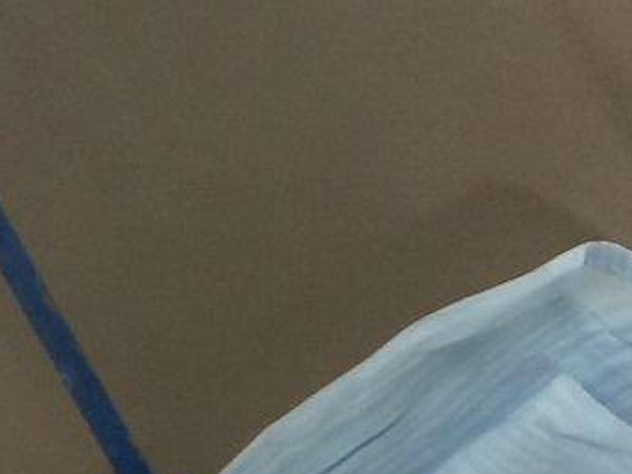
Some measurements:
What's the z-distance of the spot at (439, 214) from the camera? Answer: 22.5cm
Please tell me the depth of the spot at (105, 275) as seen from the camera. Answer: 24.7cm
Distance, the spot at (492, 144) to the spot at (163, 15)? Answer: 9.8cm
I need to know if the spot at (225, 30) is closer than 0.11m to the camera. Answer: No
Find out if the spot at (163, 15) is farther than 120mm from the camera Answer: Yes
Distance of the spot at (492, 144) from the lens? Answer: 22.0cm
